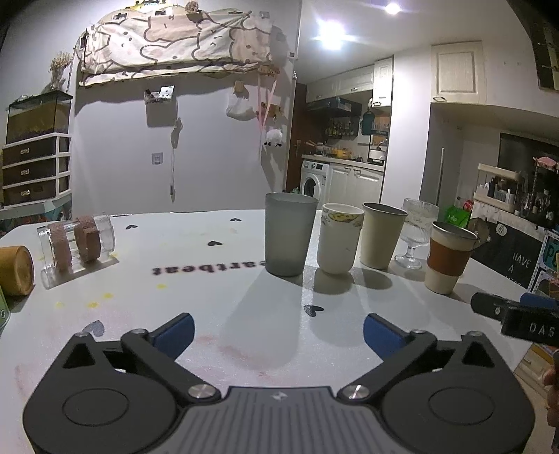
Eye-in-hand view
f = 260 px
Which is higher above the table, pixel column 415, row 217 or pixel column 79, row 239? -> pixel column 415, row 217
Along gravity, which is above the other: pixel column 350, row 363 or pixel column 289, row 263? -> pixel column 289, row 263
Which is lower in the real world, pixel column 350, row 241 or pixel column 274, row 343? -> pixel column 274, row 343
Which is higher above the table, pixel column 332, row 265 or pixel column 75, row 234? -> pixel column 75, row 234
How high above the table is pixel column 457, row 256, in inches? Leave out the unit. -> 2.8
